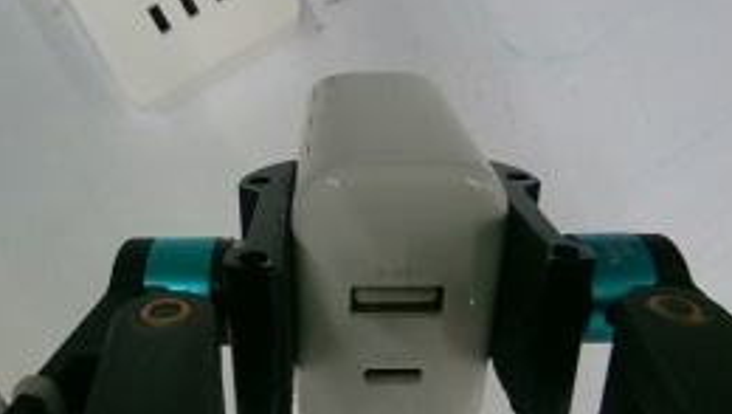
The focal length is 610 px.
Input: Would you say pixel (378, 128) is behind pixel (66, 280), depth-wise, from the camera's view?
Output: No
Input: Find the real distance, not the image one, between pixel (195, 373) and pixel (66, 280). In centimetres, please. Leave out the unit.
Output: 25.7
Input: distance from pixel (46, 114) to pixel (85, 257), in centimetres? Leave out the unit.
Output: 7.1
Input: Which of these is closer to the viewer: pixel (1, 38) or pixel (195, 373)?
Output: pixel (195, 373)
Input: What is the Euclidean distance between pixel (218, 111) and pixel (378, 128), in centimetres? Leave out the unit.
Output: 20.5
